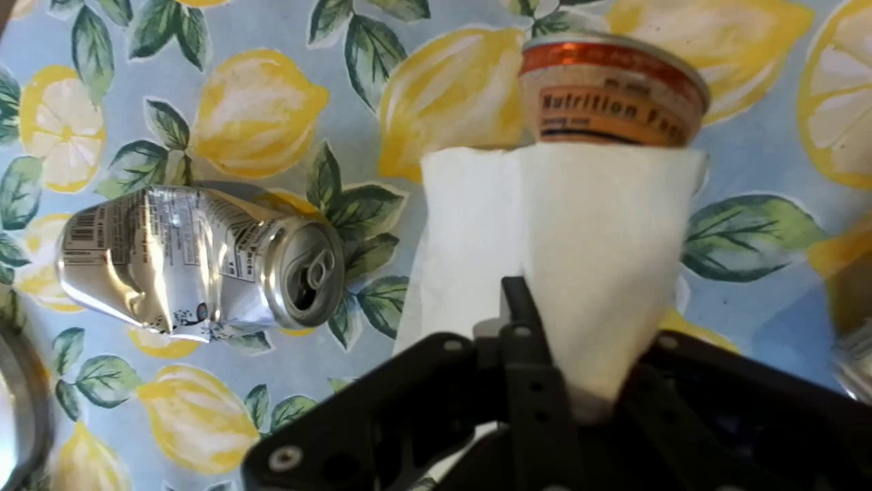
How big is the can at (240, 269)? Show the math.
Physical span: about 15.2 cm
Edge pixels: (58, 244), (343, 284)
Span in the image = sqrt((343 - 58)^2 + (284 - 244)^2) = 288 px
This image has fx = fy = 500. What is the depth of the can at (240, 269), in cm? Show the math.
Distance = focal length * physical span / span in the image = 500 * 15.2 / 288 = 26.4 cm
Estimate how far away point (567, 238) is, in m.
0.143
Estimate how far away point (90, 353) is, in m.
0.341
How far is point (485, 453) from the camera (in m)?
0.089
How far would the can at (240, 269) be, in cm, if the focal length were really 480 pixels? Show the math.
Distance = focal length * physical span / span in the image = 480 * 15.2 / 288 = 25.3 cm
